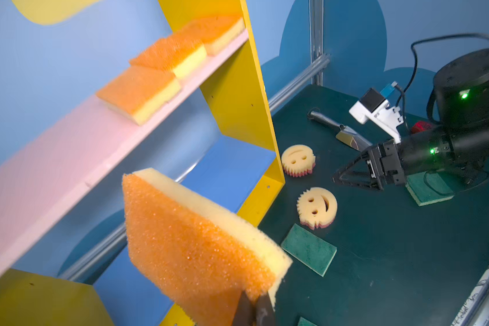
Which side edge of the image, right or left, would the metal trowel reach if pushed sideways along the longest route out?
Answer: left
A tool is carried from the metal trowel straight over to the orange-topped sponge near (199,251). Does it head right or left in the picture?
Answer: left
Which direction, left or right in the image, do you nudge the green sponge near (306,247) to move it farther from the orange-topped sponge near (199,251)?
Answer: right
